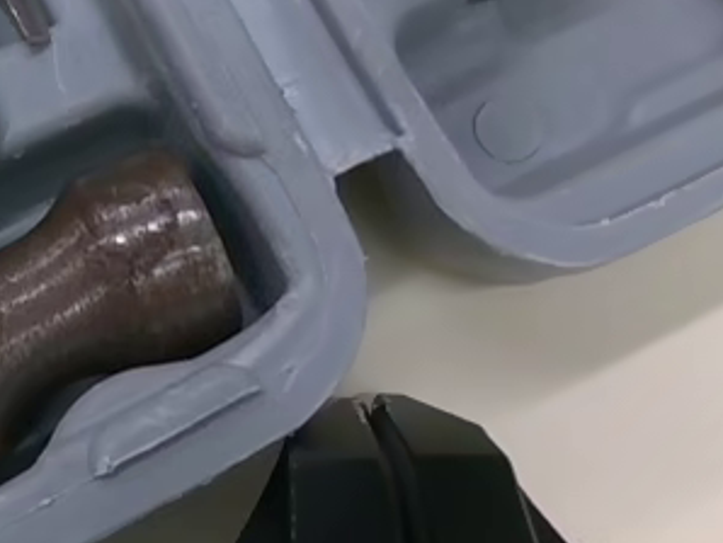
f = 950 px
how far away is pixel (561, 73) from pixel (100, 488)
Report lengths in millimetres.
69
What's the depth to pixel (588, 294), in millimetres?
113
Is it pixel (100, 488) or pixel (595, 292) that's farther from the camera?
pixel (595, 292)
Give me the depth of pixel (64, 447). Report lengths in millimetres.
79
